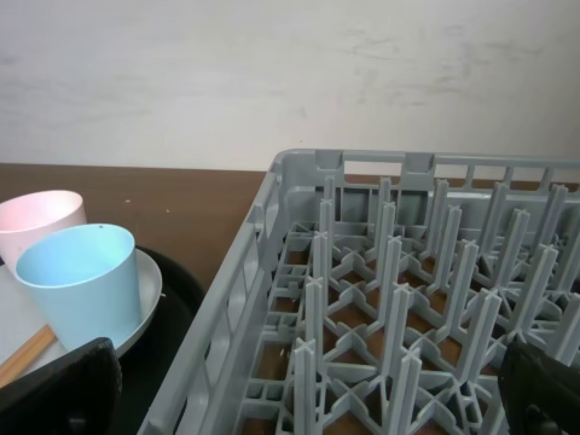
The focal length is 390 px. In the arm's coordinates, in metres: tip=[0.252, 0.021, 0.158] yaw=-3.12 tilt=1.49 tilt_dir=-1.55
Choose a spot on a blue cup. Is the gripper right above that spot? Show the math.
Blue cup: pixel (77, 270)
Spot straight below the gripper: below the image
Error right in the image ~ -0.183 m
Error up in the image ~ 0.184 m
Image right, in the arm's axes = (cos(yaw), sin(yaw)) = (cos(-3.12), sin(-3.12)) = (-1.000, -0.022)
Image up, in the arm's axes = (-sin(yaw), cos(yaw)) = (0.022, -1.000)
Move = error right * image right + error up * image up = -0.183 * (-1.000, -0.022) + 0.184 * (0.022, -1.000) = (0.187, -0.180) m
Goal = tip + move = (0.252, 0.021) + (0.187, -0.180) = (0.439, -0.159) m
Length of the move = sqrt(0.187**2 + (-0.180)**2) = 0.260 m
Lined up (within 0.02 m)? 0.260 >= 0.02, so no
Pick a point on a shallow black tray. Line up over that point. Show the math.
Shallow black tray: pixel (146, 360)
Spot straight below the gripper: below the image
Error right in the image ~ -0.126 m
Error up in the image ~ 0.146 m
Image right, in the arm's axes = (cos(yaw), sin(yaw)) = (cos(-3.12), sin(-3.12)) = (-1.000, -0.022)
Image up, in the arm's axes = (-sin(yaw), cos(yaw)) = (0.022, -1.000)
Move = error right * image right + error up * image up = -0.126 * (-1.000, -0.022) + 0.146 * (0.022, -1.000) = (0.129, -0.143) m
Goal = tip + move = (0.252, 0.021) + (0.129, -0.143) = (0.381, -0.122) m
Length of the move = sqrt(0.129**2 + (-0.143)**2) = 0.193 m
Lined up to begin with (within 0.02 m)? 0.193 >= 0.02, so no
